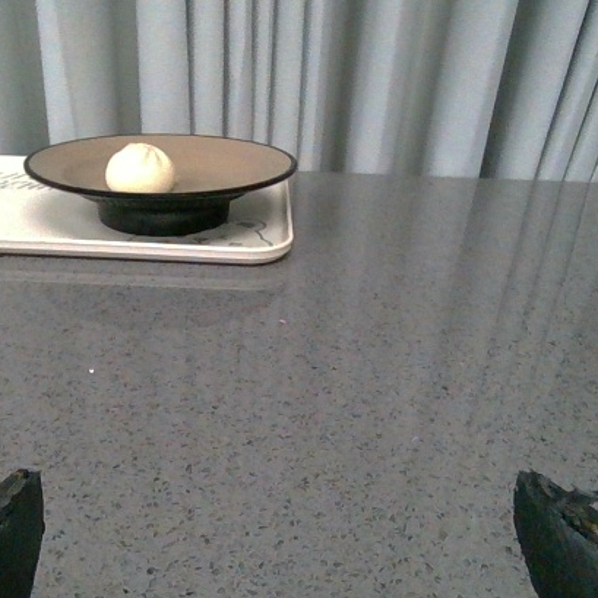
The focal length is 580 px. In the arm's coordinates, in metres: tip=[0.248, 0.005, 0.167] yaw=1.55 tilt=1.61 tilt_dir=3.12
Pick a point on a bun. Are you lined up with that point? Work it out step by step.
Bun: at (141, 167)
Going straight down, the gripper lands: below the image
Gap right in the image ≈ -0.072 m
Gap up in the image ≈ 0.398 m
Image right, in the arm's axes = (cos(yaw), sin(yaw)) = (cos(1.55), sin(1.55)) = (0.021, 1.000)
Image up, in the arm's axes = (-sin(yaw), cos(yaw)) = (-1.000, 0.021)
Move = gap right × image right + gap up × image up = -0.072 × (0.021, 1.000) + 0.398 × (-1.000, 0.021) = (-0.400, -0.064) m
Goal = tip + move = (0.248, 0.005) + (-0.400, -0.064) = (-0.152, -0.059) m
Length of the move = √((-0.400)² + (-0.064)²) = 0.405 m
Lined up (within 0.02 m)? 0.405 ≥ 0.02, so no
